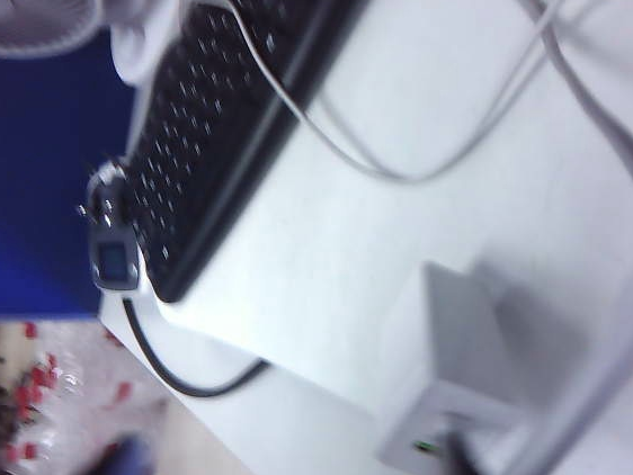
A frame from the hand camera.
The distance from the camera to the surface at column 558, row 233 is 19.4 cm.
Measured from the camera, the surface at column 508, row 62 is 21.8 cm away.
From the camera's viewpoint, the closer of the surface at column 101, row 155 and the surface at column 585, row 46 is the surface at column 585, row 46.
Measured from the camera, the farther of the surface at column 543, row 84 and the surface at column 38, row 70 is the surface at column 38, row 70.
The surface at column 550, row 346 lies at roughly 19.3 cm from the camera.
